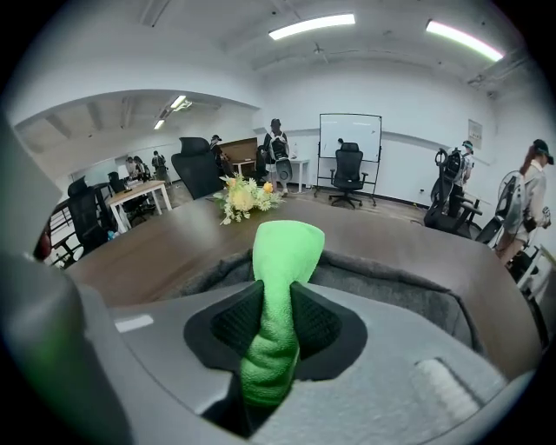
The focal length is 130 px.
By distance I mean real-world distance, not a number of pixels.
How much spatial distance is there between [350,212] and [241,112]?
4251 mm

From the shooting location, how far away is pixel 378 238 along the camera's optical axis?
0.25 meters

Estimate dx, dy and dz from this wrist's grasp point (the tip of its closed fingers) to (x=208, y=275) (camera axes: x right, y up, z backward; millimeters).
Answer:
(-65, -7, -12)

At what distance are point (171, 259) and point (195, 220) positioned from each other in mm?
171

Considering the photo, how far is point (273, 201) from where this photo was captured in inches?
15.86

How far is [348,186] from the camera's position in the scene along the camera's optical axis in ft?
6.43

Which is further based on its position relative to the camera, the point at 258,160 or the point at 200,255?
the point at 258,160

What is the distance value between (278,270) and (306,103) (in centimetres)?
336.5

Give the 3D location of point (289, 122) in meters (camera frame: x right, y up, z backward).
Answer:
(0.257, 2.183, -2.659)

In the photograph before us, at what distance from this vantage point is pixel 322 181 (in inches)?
112.60

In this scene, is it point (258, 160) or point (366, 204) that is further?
point (258, 160)

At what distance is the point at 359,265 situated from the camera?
0.417ft

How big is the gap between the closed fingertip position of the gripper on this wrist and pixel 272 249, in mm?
26

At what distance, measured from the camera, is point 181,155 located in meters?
0.84

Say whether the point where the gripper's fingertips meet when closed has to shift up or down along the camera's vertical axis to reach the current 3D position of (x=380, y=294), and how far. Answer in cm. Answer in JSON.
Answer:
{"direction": "down", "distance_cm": 2.6}

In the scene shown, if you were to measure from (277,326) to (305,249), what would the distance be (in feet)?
0.23

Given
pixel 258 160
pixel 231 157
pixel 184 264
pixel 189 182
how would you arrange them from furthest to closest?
pixel 231 157, pixel 258 160, pixel 189 182, pixel 184 264

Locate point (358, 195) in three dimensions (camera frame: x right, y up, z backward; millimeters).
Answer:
(1734, 477, -2580)

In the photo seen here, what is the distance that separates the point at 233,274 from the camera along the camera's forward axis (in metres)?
0.13

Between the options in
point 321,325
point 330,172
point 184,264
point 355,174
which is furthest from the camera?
point 330,172

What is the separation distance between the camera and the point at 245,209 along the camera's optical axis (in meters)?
0.38

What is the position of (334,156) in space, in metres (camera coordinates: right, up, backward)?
(1.105, 1.201, -2.371)

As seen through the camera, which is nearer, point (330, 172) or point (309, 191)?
point (330, 172)

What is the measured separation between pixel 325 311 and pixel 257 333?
0.225 ft

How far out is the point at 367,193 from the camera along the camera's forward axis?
8.006 ft

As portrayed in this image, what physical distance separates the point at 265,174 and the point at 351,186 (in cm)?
216.9

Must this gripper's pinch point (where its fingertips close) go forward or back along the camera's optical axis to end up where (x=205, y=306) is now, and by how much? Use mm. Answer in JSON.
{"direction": "back", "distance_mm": 53}
